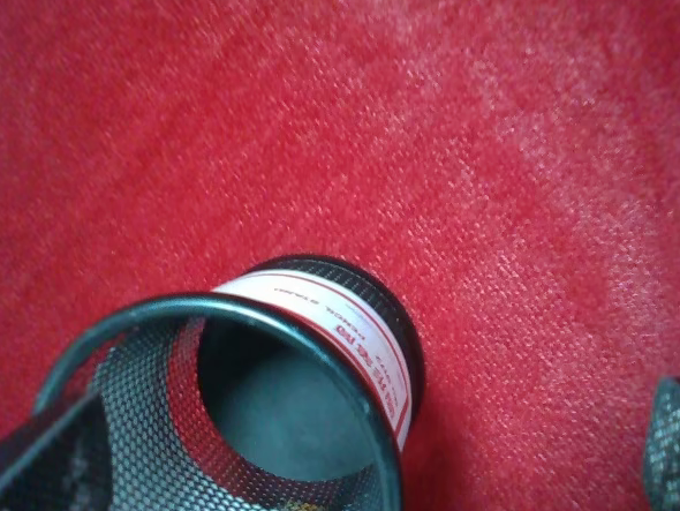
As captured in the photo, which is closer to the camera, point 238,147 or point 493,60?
point 493,60

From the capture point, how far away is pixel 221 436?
23.6 centimetres

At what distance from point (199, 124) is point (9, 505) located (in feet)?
0.55

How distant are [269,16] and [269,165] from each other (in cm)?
4.8

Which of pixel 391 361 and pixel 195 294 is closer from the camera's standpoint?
pixel 195 294

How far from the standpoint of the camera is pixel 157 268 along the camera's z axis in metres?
0.25

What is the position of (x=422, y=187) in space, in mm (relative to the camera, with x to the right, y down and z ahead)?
(27, -22, 226)

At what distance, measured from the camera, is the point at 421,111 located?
223mm

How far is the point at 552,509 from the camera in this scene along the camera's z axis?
23.3 cm

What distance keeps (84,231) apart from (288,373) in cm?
9.1

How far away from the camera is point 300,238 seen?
0.777 feet

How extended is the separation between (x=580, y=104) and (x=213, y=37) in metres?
0.12

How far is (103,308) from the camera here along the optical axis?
256mm

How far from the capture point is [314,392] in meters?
0.23

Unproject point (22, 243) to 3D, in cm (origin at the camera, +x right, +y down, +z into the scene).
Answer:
(-11.6, -0.4, 25.8)

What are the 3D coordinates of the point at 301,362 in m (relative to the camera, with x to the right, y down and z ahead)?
(-0.013, 0.035, 0.228)

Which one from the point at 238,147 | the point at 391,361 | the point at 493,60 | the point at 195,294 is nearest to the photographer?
the point at 195,294

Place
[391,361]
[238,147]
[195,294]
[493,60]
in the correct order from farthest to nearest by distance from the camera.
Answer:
[238,147] → [493,60] → [391,361] → [195,294]

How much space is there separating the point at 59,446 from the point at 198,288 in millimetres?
149

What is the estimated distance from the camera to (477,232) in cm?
22.5

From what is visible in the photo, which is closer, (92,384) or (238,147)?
(92,384)

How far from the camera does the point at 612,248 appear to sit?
218 mm

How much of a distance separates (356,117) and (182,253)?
3.06 inches
